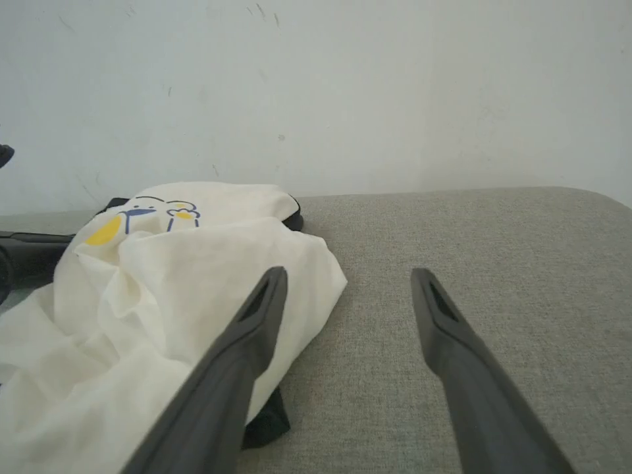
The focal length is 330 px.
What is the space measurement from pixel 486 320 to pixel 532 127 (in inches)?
14.70

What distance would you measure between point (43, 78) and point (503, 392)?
69.6cm

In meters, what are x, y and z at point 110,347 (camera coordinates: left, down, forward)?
(0.101, 0.055, 0.169)

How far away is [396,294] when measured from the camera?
243 mm

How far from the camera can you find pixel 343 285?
23.8 centimetres

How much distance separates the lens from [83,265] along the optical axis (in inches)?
7.59

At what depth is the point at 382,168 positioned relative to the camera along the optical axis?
0.52m

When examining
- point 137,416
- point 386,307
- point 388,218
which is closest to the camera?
point 137,416

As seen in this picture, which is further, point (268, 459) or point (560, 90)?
point (560, 90)

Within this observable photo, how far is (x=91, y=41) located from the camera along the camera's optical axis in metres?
0.47

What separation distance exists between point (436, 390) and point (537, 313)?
99 mm

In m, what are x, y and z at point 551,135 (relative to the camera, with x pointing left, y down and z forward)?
(-0.348, -0.151, 0.444)

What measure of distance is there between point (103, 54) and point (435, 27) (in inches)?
18.10

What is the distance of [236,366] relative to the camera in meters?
0.08

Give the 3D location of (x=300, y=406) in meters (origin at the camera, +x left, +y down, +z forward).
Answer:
(0.009, 0.095, 0.184)

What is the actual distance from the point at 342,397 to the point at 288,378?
0.116 feet

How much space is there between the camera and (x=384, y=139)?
488 millimetres

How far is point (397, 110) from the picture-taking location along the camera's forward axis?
0.46 metres

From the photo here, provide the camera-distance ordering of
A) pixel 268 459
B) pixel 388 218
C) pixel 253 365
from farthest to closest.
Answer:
pixel 388 218 → pixel 268 459 → pixel 253 365

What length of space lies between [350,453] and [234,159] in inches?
18.86

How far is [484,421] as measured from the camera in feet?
0.19

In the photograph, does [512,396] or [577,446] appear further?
[577,446]
